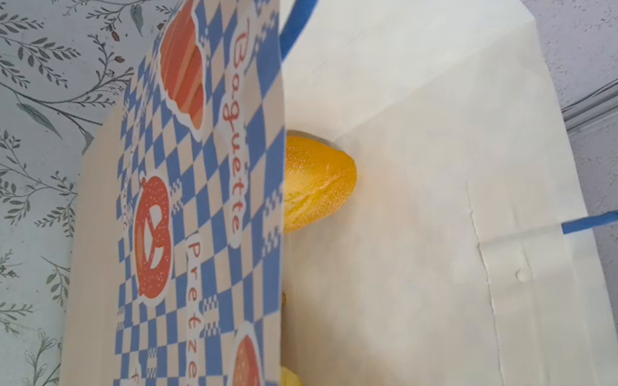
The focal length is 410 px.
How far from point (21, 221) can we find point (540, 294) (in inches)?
14.02

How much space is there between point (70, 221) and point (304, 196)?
0.651 ft

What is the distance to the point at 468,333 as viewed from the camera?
0.238 meters

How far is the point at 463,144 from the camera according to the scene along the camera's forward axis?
0.824 feet

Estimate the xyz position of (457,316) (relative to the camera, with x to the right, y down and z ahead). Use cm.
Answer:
(8.6, 7.0, 24.4)

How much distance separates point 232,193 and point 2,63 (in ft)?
1.143

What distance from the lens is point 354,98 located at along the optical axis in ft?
0.889

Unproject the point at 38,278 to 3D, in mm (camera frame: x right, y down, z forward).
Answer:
(-210, 62, 297)

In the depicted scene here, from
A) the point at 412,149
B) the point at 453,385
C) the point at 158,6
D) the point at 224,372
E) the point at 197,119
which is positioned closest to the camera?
the point at 224,372

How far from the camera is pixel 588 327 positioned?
20.3 cm

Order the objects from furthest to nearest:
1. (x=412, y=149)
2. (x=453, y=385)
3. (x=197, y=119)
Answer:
(x=412, y=149) > (x=453, y=385) > (x=197, y=119)

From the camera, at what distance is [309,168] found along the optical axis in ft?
0.916

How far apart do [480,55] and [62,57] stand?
342 mm

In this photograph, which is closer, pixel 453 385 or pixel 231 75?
pixel 231 75

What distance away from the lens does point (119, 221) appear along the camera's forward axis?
7.77 inches

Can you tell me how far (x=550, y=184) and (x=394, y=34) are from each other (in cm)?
10.8

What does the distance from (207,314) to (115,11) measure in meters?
0.401

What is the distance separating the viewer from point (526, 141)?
9.11 inches

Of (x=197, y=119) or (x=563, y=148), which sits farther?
(x=563, y=148)

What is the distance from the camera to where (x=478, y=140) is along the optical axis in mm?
245

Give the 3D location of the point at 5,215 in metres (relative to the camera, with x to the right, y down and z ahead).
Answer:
(-0.235, 0.016, 0.301)

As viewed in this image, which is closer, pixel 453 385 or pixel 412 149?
pixel 453 385

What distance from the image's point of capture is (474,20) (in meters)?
0.219
